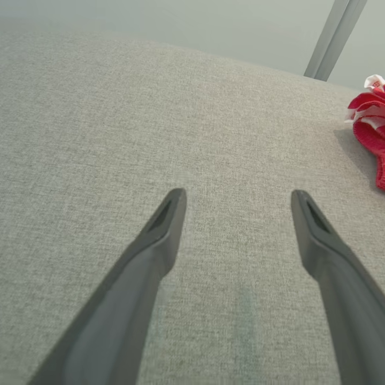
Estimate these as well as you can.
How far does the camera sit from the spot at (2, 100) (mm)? approx. 221 mm
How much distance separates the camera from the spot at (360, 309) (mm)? approx. 56 mm
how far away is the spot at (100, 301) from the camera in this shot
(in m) approx. 0.065 m
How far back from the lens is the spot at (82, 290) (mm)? approx. 138 mm
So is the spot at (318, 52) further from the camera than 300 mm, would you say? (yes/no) yes
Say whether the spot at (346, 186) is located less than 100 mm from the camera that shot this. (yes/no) no
